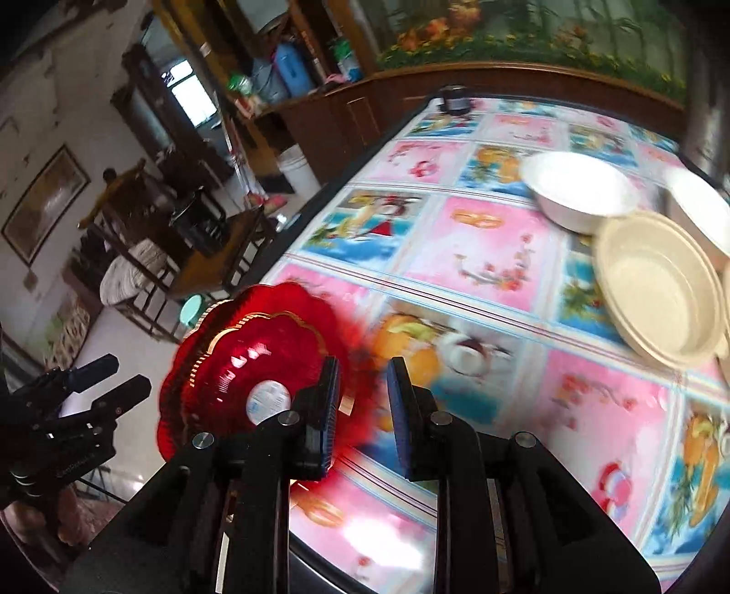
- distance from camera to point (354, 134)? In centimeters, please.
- 134.9cm
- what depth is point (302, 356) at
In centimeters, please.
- 23.6cm
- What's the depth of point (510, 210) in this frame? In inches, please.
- 10.1in
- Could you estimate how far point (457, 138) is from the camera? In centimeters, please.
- 38.4cm
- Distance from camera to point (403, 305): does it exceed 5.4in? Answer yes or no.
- yes
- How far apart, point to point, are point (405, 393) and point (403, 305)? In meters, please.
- 0.150m
